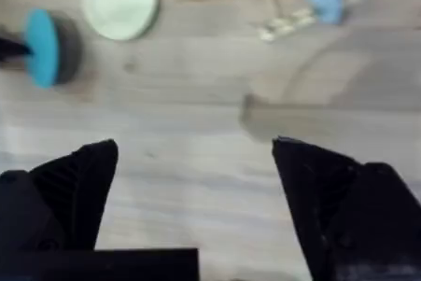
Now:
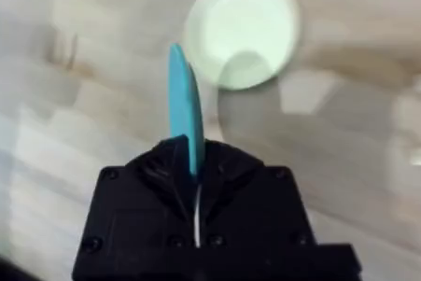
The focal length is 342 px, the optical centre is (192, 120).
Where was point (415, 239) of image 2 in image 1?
[286, 99]
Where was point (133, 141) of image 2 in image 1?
[74, 105]
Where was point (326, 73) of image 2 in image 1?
[184, 2]
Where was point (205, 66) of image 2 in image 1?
[103, 28]
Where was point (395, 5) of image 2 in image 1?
out of view
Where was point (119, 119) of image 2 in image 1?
[60, 93]
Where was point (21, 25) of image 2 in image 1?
out of view
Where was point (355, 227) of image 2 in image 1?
[243, 107]
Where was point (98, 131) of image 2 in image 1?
[49, 107]
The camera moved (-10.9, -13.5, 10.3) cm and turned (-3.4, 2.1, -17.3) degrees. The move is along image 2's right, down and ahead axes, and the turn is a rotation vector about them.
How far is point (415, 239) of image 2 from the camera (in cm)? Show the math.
Match in image 1: (286, 99)
Lens distortion: small
Without the rotation = (286, 99) rotated by (3.4, -2.1, 17.3) degrees = (278, 106)
Shift in x = 278 − 415 = -137 px
Pixels from centre = 278 − 192 = 86 px
Depth = (focal length × move right − pixels from centre × move ahead) / shift = (342 × (-10.9) − 86 × 10.3) / (-137) = (-3727.8 − 885.8) / (-137) = -4613.6 / (-137) = 33.7 cm
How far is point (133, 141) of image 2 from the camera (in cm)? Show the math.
Match in image 1: (74, 105)
Lens distortion: small
Without the rotation = (74, 105) rotated by (3.4, -2.1, 17.3) degrees = (72, 47)
Shift in y = 47 − 141 = -94 px
Pixels from centre = 47 − 120 = -73 px
Depth = (focal length × move down − pixels from centre × move ahead) / shift = (342 × (-13.5) − (-73) × 10.3) / (-94) = (-4617 − (-751.9)) / (-94) = -3865.1 / (-94) = 41.1 cm
